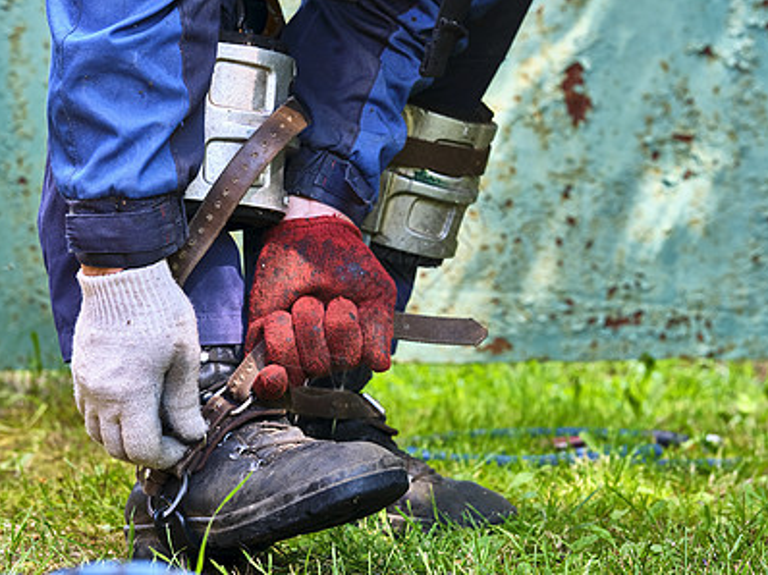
Say the depth of the red glove seen at (319, 303). Give it in feet. Digits only.
4.8
Need depth of pixel (363, 454) from the camera. Give it in feet. Digits only.
4.5
In this picture, how far from the camera is the white knit glove seen at (137, 365) in feet? Digits only.
4.4
If you stretched a string from the red glove seen at (319, 303) straight to the white knit glove seen at (137, 365), how long would it be in feet? Digits only.
0.7
What is the Euclidean distance between the leather boot seen at (265, 489) and the brown leather strap seen at (236, 184) in feet? Digits only.
1.0
